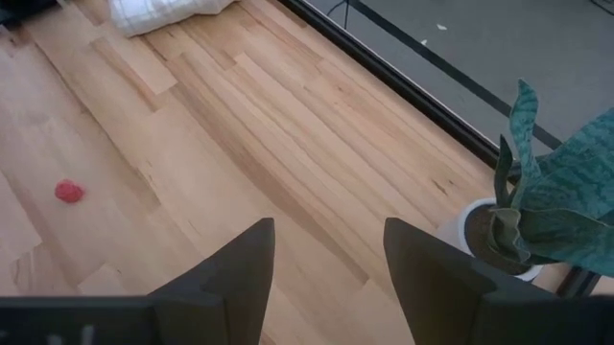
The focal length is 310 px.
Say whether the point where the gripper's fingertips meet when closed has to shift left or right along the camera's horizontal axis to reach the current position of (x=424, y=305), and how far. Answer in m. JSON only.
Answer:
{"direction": "right", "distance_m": 0.020}

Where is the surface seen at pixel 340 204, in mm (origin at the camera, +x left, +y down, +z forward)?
(-49, 42, 432)

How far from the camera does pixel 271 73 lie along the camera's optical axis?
0.521 m

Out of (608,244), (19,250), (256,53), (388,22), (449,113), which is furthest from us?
(388,22)

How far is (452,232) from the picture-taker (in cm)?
36.8

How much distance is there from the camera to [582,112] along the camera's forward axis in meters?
1.560

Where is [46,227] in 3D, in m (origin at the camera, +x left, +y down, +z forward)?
(0.337, 0.070, 0.402)

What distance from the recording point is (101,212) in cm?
41.3

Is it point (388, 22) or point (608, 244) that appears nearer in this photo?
point (608, 244)

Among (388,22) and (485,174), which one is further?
(388,22)

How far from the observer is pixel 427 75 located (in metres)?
1.635

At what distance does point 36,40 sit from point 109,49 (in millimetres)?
130

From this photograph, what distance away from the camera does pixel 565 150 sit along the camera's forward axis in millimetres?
264

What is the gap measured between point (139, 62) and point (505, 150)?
546 mm

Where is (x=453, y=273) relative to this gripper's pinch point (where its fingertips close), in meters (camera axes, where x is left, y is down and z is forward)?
(-0.022, 0.003, -0.042)

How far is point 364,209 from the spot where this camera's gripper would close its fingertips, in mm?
331

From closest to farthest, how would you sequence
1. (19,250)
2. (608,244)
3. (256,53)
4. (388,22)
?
(608,244) < (19,250) < (256,53) < (388,22)

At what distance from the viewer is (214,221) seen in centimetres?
41.3

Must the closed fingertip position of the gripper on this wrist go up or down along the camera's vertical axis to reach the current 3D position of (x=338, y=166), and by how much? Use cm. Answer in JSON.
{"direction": "up", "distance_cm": 3.0}

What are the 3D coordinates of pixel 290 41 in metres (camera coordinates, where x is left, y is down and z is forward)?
(0.026, -0.236, 0.552)

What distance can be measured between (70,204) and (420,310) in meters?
0.481

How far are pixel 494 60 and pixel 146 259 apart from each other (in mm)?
1937

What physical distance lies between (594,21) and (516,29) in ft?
1.624

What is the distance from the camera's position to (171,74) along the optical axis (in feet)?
1.684

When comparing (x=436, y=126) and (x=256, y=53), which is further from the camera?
(x=256, y=53)

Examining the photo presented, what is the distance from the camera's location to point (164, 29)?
0.556 m

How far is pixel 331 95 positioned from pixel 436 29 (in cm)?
162.7
